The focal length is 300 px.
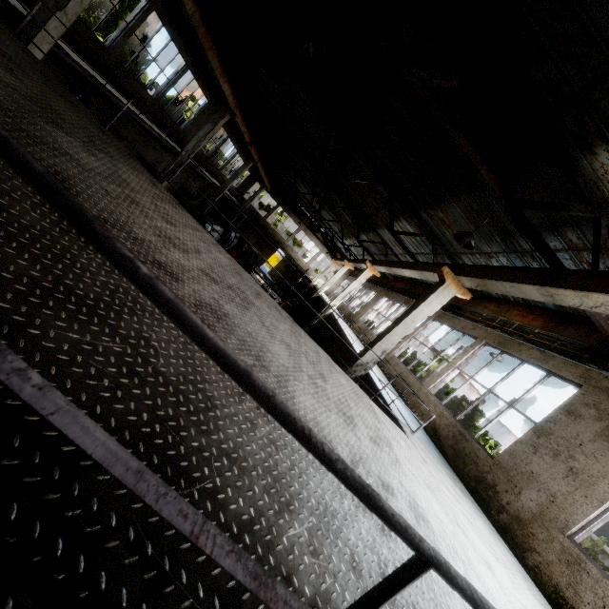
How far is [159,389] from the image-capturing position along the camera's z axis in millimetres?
1362

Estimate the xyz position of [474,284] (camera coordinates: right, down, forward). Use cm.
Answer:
(451, -54, 808)

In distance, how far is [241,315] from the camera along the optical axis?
3189 mm

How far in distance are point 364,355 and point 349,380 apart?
3.71 meters

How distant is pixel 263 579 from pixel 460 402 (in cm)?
3546

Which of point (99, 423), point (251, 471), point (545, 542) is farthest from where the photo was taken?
point (545, 542)

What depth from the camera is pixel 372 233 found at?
20.6 m

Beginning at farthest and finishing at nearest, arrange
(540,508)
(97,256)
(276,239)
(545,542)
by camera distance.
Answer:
(276,239) → (540,508) → (545,542) → (97,256)

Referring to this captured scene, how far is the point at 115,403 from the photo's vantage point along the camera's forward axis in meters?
1.12

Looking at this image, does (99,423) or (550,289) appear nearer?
(99,423)

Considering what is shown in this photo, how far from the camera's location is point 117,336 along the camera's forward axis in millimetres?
1406

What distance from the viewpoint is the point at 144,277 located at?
46 cm

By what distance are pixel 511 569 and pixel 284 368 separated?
4790 millimetres

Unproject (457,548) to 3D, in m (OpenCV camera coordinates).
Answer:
(1.56, 2.50, 3.12)

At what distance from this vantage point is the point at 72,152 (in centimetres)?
280

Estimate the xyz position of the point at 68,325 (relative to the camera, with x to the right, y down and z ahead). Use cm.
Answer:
(-94, 9, 122)

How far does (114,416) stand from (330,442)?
1852 millimetres

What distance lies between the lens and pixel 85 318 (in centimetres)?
133

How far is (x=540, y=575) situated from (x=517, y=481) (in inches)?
64.5

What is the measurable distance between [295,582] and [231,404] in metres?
0.85

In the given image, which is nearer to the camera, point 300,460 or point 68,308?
point 68,308

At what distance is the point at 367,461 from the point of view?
291cm

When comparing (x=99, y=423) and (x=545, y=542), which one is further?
(x=545, y=542)
